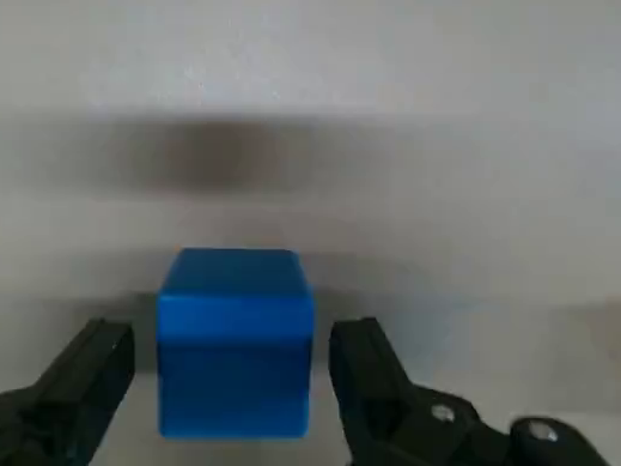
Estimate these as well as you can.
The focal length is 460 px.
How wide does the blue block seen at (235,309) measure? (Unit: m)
Approximately 0.047 metres.
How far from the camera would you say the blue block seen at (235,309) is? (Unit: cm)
That's 14.0 centimetres.
